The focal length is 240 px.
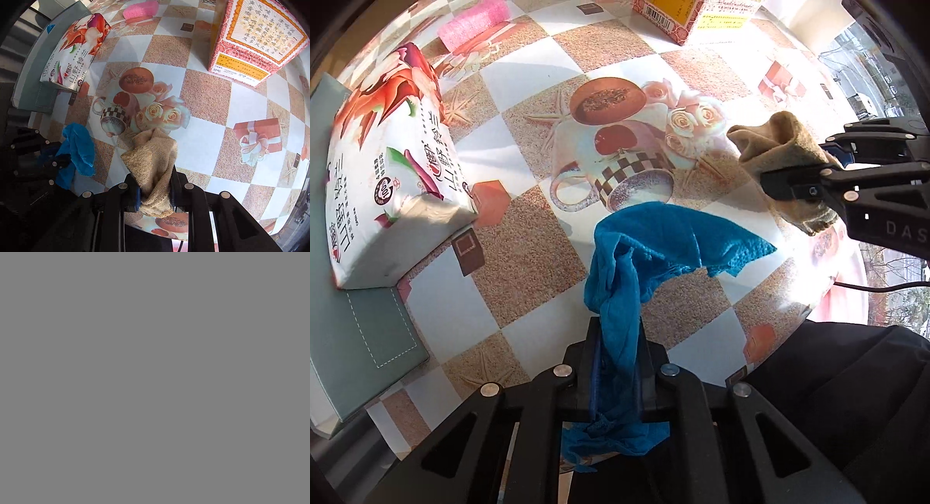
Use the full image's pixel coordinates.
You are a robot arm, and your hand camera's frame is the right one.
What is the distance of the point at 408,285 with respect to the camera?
12.6 centimetres

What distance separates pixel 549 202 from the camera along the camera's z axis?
0.436 feet

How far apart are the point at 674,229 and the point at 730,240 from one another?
0.072ft

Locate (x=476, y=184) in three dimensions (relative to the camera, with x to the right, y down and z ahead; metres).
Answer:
(-0.087, -0.052, 0.128)

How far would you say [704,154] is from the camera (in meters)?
0.14

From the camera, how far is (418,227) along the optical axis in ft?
0.29

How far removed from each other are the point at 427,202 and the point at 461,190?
0.113 feet

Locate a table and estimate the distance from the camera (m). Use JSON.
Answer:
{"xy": [527, 264], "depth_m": 0.133}

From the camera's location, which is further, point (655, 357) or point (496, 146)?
point (496, 146)

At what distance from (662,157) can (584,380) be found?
5.12 inches

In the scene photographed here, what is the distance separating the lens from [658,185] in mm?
138

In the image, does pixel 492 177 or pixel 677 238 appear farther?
pixel 492 177

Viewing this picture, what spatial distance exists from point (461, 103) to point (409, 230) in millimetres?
114

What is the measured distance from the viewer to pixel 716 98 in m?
0.14

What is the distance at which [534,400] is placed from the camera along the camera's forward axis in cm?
6.3

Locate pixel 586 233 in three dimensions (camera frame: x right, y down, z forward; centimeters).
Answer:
(-1.5, -1.7, 13.5)

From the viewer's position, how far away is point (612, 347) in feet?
0.31
